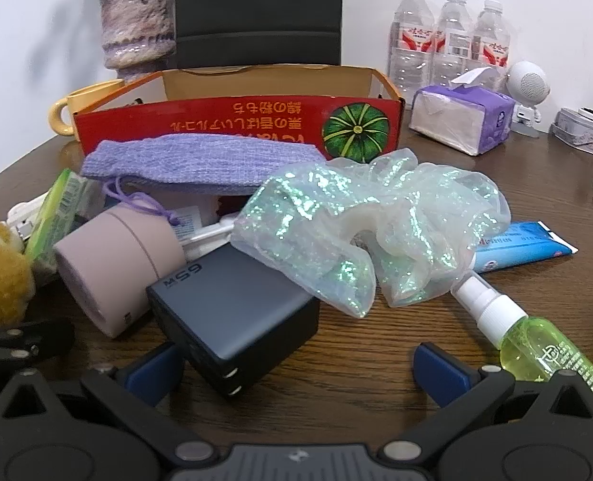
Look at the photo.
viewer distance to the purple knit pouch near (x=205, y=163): 18 cm
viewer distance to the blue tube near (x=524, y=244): 20 cm
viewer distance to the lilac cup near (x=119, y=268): 14 cm
